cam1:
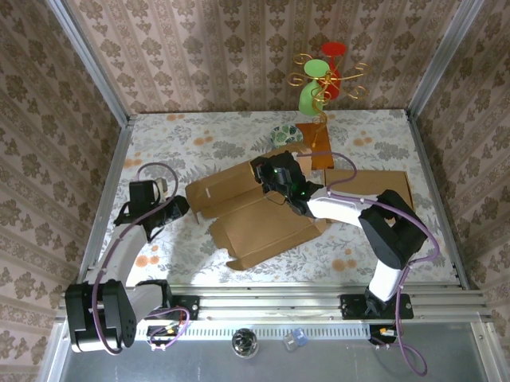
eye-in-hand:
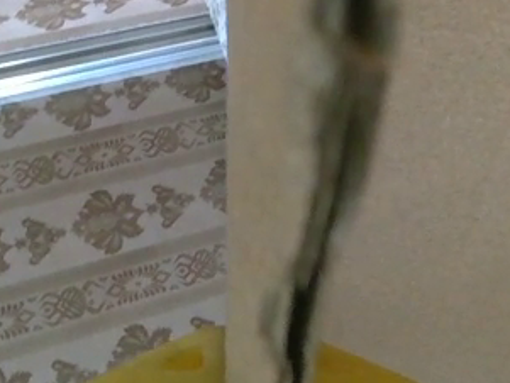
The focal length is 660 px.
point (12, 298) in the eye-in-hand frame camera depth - 0.64 m
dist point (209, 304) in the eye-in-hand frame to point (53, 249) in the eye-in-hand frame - 0.16 m
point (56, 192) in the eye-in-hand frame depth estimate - 0.68 m
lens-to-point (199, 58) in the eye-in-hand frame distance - 0.75 m
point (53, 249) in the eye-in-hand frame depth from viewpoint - 0.66 m
